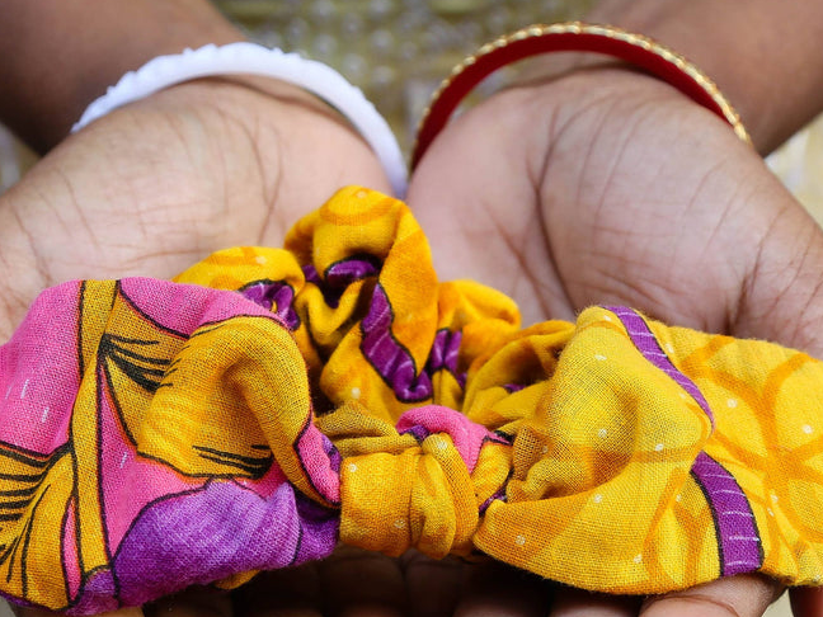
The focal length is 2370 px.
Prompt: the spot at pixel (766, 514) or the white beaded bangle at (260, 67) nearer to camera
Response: The spot at pixel (766, 514).

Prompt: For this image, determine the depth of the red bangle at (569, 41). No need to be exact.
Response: 21 inches from the camera.

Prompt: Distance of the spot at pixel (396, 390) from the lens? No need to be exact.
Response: That's 20 inches.

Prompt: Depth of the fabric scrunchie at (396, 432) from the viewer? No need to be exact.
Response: Somewhere near 19 inches.

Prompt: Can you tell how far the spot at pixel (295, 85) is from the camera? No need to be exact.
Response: Estimated at 22 inches.

